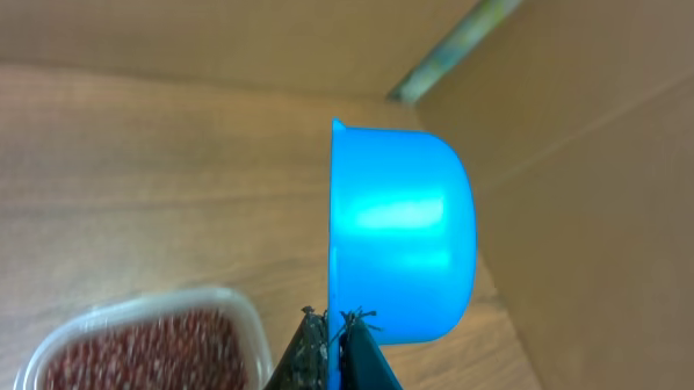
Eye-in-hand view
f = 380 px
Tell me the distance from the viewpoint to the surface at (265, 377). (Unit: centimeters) 30 cm
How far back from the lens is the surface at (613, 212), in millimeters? 471 mm
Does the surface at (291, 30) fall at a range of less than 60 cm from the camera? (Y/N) Y
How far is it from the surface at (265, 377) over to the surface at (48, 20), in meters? 0.38 m
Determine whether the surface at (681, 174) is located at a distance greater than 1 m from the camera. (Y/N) N
